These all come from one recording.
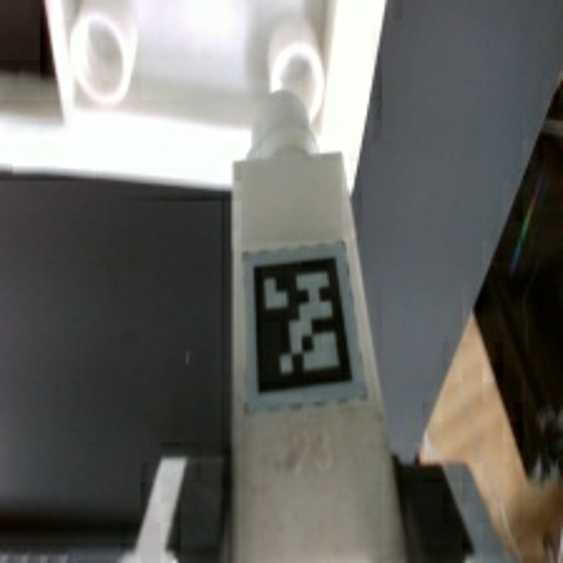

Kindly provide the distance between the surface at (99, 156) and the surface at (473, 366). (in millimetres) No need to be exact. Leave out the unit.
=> 1414
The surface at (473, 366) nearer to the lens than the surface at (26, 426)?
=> no
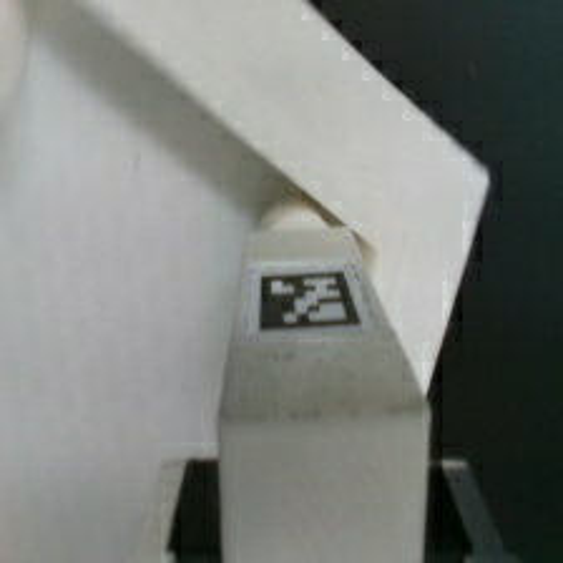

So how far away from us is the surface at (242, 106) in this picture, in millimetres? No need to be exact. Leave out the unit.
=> 113
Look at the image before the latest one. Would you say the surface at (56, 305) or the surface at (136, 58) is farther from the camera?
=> surface at (56, 305)
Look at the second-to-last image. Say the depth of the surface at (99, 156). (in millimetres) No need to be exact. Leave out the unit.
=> 247
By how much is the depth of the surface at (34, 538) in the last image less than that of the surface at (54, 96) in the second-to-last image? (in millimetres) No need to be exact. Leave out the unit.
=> 98
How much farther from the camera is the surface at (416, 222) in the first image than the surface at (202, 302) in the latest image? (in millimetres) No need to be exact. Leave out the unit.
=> 185
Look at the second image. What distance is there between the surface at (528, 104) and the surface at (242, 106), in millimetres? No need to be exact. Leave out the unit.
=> 111
